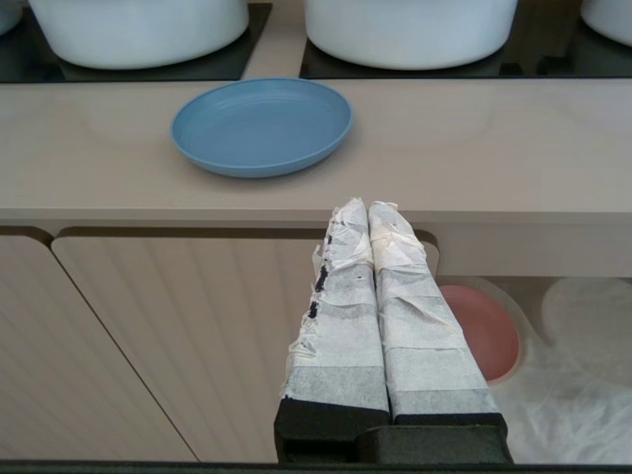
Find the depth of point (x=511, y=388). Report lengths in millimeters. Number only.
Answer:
708
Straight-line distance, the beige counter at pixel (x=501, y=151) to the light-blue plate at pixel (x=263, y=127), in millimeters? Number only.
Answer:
268
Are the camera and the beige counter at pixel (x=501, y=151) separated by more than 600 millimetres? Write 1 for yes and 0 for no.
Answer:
0
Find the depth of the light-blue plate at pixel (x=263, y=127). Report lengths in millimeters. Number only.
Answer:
505
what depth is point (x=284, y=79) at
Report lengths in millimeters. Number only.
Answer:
543
